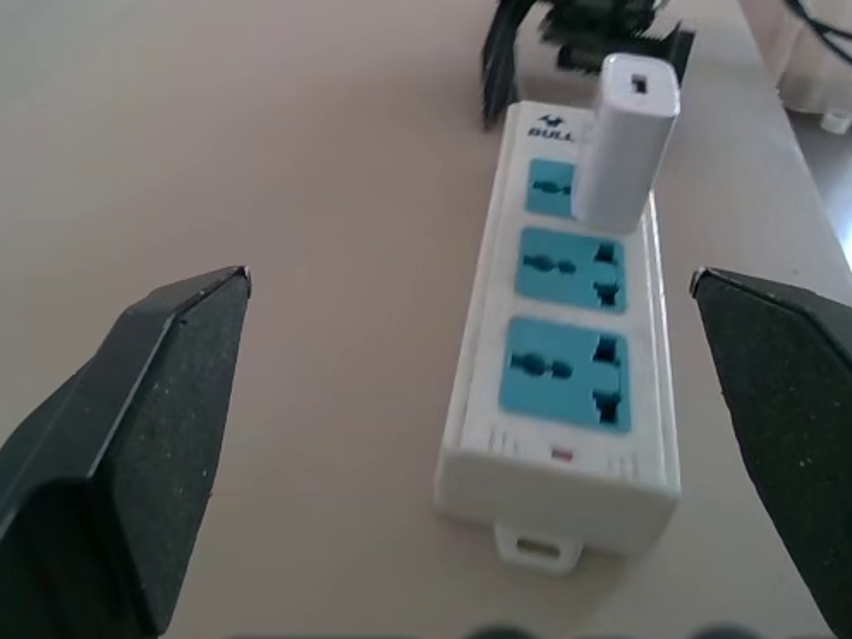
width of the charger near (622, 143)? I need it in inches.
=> Roughly 0.9 inches.
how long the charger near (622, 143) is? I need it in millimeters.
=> Roughly 55 millimeters.
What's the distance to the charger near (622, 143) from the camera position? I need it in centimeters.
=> Roughly 19.8 centimeters.
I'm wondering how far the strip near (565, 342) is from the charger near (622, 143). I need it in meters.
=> Roughly 0.062 meters.
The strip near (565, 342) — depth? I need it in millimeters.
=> Roughly 182 millimeters.
